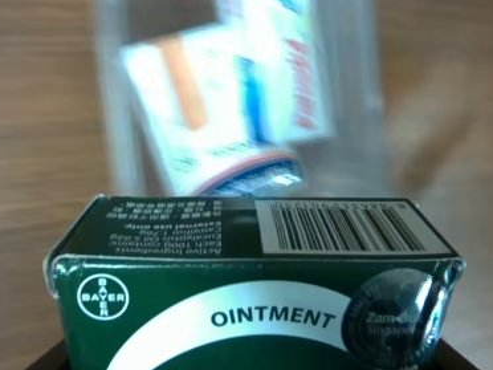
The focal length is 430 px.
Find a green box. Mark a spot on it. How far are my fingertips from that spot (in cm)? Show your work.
Where the fingertips would meet: at (250, 337), depth ≈ 9.5 cm
Green box: at (252, 308), depth ≈ 6.4 cm
Ahead = object depth - fingertip depth = 6.4 - 9.5 = -3.1 cm
Right of the fingertips ≈ 0.1 cm
Down from the fingertips ≈ -1.6 cm
Total distance = sqrt(ahead^2 + right^2 + down^2) = sqrt((-3.1)^2 + 0.1^2 + (-1.6)^2) = 3.5 cm
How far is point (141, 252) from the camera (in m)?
0.063
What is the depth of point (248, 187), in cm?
25.9
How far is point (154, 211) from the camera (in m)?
0.077
